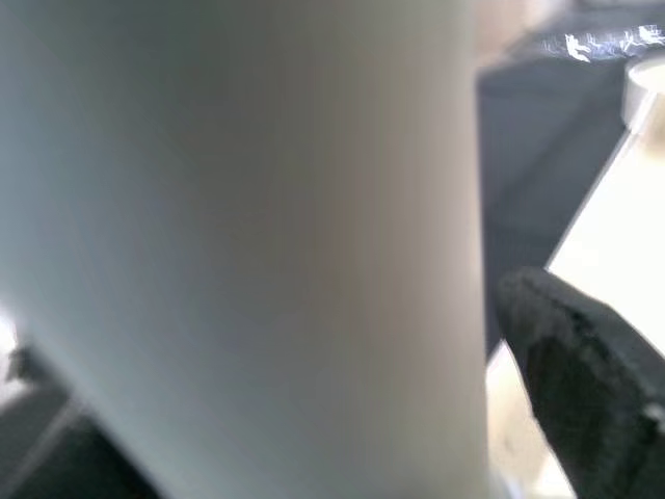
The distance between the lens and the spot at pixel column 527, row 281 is 0.074 m.
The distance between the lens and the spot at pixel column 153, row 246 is 0.041 m.
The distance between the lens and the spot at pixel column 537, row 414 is 0.073 m.
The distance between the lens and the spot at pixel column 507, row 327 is 0.078 m.
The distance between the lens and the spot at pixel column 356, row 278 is 0.047 m.
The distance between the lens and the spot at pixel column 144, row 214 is 0.040 m.
